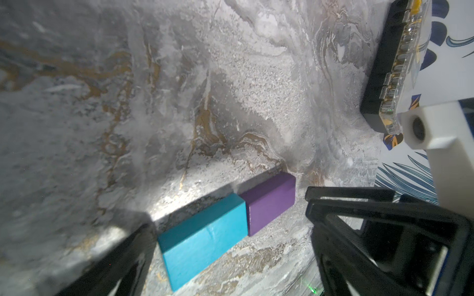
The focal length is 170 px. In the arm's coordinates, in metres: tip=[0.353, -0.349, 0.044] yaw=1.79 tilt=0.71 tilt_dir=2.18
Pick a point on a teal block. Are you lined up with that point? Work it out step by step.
Teal block: at (195, 243)
Going straight down, the gripper lands at: (217, 218)
Error right in the picture ≈ -0.017 m
Error up in the picture ≈ -0.007 m
Picture right, in the arm's axes = (cos(yaw), sin(yaw)) = (cos(1.79), sin(1.79)) = (-0.217, 0.976)
Picture up, in the arm's axes = (-sin(yaw), cos(yaw)) = (-0.976, -0.217)
Move = error right × picture right + error up × picture up = -0.017 × (-0.217, 0.976) + (-0.007) × (-0.976, -0.217) = (0.011, -0.015) m
Target = tip + move = (0.353, -0.349) + (0.011, -0.015) = (0.364, -0.364) m
Length of the move = √(0.011² + (-0.015)²) = 0.019 m
Lined up (within 0.02 m)? 0.019 < 0.02, so yes
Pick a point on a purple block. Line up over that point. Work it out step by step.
Purple block: at (269, 198)
Going straight down, the gripper lands at: (217, 218)
Error right in the picture ≈ 0.048 m
Error up in the picture ≈ -0.004 m
Picture right, in the arm's axes = (cos(yaw), sin(yaw)) = (cos(1.79), sin(1.79)) = (-0.217, 0.976)
Picture up, in the arm's axes = (-sin(yaw), cos(yaw)) = (-0.976, -0.217)
Move = error right × picture right + error up × picture up = 0.048 × (-0.217, 0.976) + (-0.004) × (-0.976, -0.217) = (-0.007, 0.048) m
Target = tip + move = (0.353, -0.349) + (-0.007, 0.048) = (0.346, -0.301) m
Length of the move = √((-0.007)² + 0.048²) = 0.049 m
Already lined up (within 0.02 m)? 0.049 ≥ 0.02, so no
